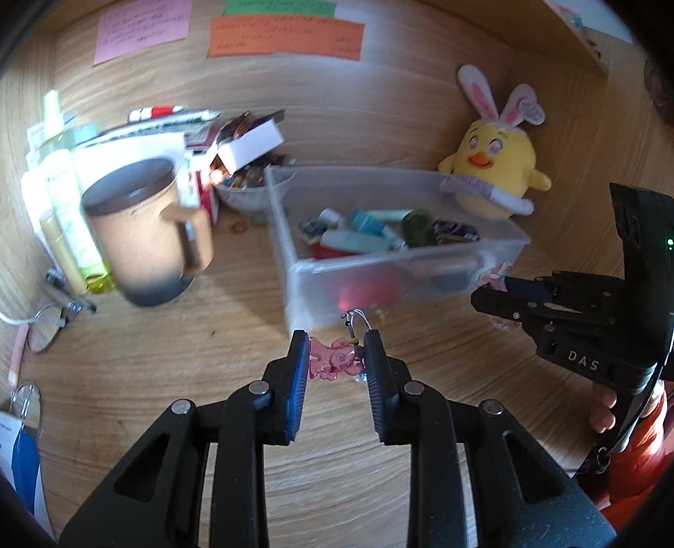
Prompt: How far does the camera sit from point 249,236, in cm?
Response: 29.4cm

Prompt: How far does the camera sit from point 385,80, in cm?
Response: 31.1cm

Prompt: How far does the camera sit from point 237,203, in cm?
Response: 28.7cm

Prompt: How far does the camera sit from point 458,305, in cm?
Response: 24.7cm

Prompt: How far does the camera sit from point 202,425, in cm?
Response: 6.2cm

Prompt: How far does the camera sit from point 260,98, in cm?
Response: 28.5cm

